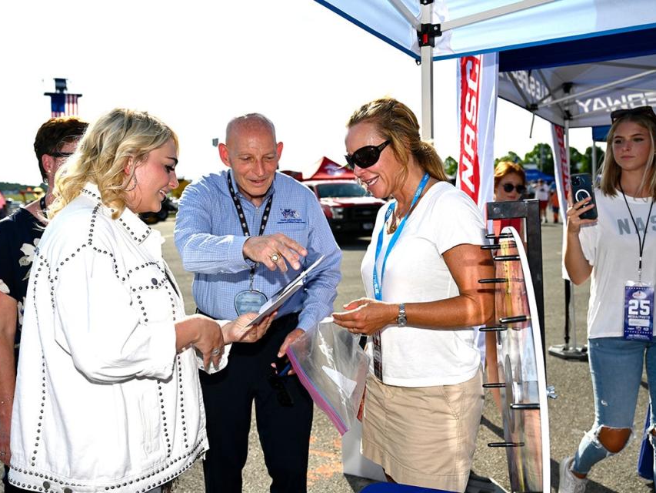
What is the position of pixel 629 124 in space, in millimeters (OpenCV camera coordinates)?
(1441, -583, 2769)

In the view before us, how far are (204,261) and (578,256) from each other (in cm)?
187

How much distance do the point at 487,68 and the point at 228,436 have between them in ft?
9.02

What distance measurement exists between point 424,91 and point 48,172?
2.21 m

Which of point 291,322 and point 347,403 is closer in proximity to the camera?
point 347,403

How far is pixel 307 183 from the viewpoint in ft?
60.4

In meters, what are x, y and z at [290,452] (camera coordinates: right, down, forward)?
(-0.17, 0.91, 2.57)

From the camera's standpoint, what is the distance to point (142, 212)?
1682 millimetres

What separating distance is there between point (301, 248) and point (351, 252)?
13.1 meters

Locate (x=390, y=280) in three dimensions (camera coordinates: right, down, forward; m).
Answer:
(0.22, 0.12, 2.04)

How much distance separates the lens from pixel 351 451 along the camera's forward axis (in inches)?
139

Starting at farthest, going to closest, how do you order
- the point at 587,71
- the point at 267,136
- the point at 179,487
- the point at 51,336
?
the point at 587,71
the point at 179,487
the point at 267,136
the point at 51,336

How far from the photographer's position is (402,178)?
7.02 ft

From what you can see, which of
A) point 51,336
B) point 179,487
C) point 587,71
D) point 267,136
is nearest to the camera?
point 51,336

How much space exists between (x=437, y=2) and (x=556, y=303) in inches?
226

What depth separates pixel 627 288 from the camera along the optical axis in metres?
2.72

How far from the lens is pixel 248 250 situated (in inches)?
79.6

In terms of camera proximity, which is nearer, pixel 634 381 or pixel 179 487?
pixel 634 381

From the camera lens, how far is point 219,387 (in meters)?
2.53

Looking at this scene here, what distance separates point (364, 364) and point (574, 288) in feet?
27.2

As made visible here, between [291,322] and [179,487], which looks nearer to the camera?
[291,322]

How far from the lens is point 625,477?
3.37 m

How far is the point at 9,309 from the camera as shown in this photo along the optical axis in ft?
6.70
